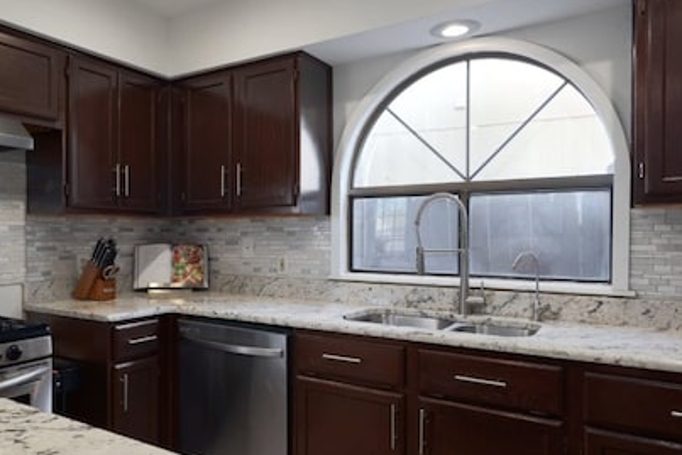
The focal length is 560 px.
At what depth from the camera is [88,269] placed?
9.52ft

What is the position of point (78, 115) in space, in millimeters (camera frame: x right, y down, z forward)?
(-1332, -567, 2716)

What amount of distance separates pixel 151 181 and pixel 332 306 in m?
1.26

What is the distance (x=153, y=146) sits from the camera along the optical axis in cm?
314

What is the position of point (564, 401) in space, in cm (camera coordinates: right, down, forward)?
(72, 57, 193)

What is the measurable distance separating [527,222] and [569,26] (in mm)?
871

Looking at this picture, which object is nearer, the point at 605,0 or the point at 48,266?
the point at 605,0

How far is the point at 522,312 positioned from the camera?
2.60 meters

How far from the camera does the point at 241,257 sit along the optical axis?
11.1ft

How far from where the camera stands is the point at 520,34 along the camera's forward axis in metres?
2.72

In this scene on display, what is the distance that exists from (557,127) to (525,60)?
350mm

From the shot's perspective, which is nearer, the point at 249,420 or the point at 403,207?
the point at 249,420

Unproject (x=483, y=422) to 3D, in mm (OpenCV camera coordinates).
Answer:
(490, 687, 2037)

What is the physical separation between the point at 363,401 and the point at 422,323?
612 mm

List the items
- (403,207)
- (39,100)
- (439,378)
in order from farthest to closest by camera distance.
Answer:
(403,207) > (39,100) > (439,378)

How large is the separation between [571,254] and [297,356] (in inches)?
51.2

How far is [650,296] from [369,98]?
1.58 meters

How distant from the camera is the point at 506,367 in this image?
6.57 feet

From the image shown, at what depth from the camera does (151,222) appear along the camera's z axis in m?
3.53

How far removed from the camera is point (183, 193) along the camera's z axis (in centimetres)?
322

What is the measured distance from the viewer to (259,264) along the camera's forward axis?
10.9 feet

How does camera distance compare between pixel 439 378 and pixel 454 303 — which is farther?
pixel 454 303

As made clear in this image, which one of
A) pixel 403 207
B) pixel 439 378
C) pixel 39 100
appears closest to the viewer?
pixel 439 378
